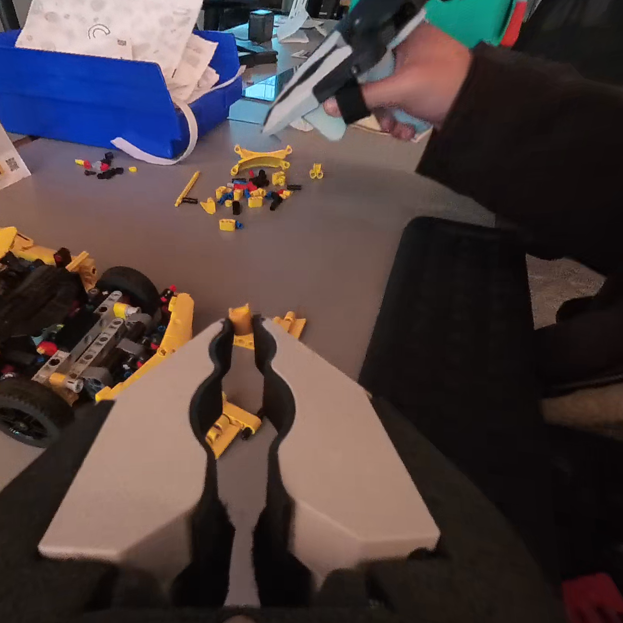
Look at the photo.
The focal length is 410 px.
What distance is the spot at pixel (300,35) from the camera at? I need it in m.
1.265
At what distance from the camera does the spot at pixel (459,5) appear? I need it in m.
1.176
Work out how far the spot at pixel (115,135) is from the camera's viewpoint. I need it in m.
0.510
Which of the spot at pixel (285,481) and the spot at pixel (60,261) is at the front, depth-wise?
spot at pixel (285,481)
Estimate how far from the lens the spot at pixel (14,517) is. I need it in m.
0.057
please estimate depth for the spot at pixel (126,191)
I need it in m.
0.437
